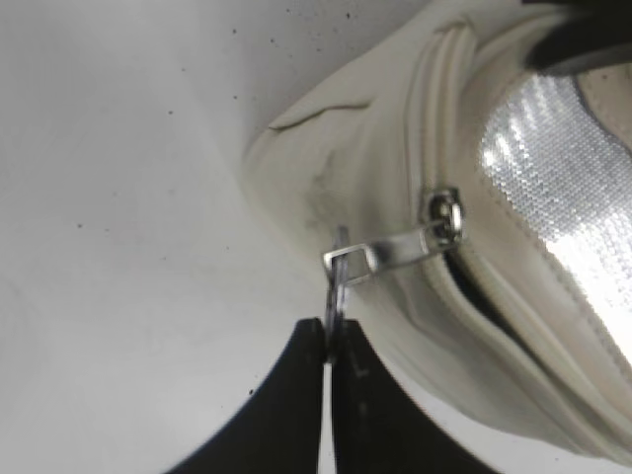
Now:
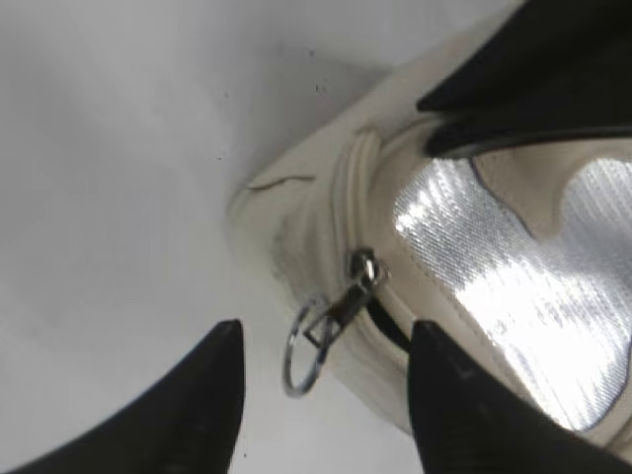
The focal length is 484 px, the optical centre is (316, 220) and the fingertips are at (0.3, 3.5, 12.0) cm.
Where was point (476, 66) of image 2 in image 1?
out of view
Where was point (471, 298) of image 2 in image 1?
[571, 257]
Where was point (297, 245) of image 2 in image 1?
[347, 185]
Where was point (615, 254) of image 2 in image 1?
out of view
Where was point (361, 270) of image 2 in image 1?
[442, 217]
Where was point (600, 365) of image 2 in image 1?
out of view
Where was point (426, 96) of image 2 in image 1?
out of view
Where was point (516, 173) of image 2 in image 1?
[629, 99]
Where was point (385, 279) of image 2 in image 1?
[470, 232]
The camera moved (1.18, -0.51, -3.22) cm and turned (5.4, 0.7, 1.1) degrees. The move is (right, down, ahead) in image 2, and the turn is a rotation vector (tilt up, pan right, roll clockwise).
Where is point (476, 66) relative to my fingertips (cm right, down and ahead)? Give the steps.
Match in image 1: out of view, so can't triangulate
Estimated depth ≈ 12.6 cm
Right of the camera = (x - centre x) * depth / focal length = (476 - 316) * 12.6 / 484 = 4.2 cm
Down from the camera = (y - centre y) * depth / focal length = (66 - 220) * 12.6 / 484 = -4.0 cm
Offset = (right, down, depth) - fingertips = (4.2, -4.0, 12.6) - (0.3, 3.5, 12.0) = (3.9, -7.5, 0.6) cm
Is that point where the fingertips would close? no
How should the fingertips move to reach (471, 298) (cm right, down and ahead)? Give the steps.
Match in image 1: (571, 257)
Lens distortion: small
Corrected for the turn = (571, 257) rotated by (-5.4, -0.7, -1.1) degrees = (567, 298)
Parallax in x = 567 - 471 = 96 px
Pixels from centre = 567 - 316 = 251 px
Depth = (focal length * move right - pixels from centre * move ahead) / parallax = (484 * 1.18 - 251 * (-3.22)) / 96 = (571.12 - (-808.22)) / 96 = 1379.34 / 96 = 14.4 cm
Right of the camera = (x - centre x) * depth / focal length = (471 - 316) * 14.4 / 484 = 4.6 cm
Down from the camera = (y - centre y) * depth / focal length = (298 - 220) * 14.4 / 484 = 2.3 cm
Offset = (right, down, depth) - fingertips = (4.6, 2.3, 14.4) - (0.3, 3.5, 12.0) = (4.3, -1.2, 2.4) cm
Is that point where the fingertips would close? no
